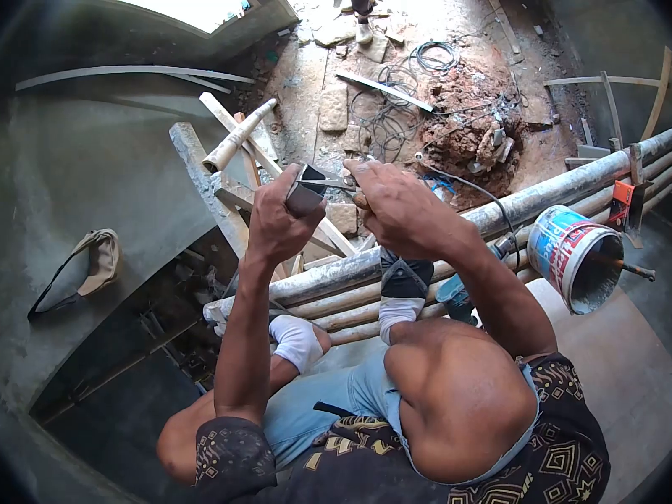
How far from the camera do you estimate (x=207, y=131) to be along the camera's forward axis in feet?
4.853

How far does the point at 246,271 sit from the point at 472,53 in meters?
2.038

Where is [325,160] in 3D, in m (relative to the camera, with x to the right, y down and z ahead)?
(-0.083, -0.694, 1.886)

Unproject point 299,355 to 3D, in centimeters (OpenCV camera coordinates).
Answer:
(-8.0, 22.5, 52.8)

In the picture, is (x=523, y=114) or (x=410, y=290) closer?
(x=410, y=290)

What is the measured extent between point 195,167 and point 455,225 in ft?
2.100

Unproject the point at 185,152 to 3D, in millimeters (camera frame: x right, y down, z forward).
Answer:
(-408, -266, 574)

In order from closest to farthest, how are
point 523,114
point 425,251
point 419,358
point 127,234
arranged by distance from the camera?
1. point 419,358
2. point 425,251
3. point 127,234
4. point 523,114

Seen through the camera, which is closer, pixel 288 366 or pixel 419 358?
pixel 419 358

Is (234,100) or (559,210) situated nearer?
(559,210)

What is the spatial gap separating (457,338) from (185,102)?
174.7cm

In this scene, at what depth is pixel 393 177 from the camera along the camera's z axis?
286 mm

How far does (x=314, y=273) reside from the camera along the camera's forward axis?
0.599 metres

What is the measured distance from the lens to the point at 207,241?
2352mm

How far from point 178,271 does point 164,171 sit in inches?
65.20

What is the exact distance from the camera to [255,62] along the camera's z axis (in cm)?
148.9

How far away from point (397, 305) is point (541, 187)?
42.9 centimetres

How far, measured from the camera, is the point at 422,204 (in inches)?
10.20

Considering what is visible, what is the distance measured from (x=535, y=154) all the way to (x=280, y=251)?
228.6 cm

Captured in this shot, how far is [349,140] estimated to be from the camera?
5.743 ft

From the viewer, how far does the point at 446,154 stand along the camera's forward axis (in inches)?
61.93

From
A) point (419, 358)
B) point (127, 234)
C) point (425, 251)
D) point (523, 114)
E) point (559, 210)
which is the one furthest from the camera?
point (523, 114)

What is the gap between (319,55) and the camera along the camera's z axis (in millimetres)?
1455
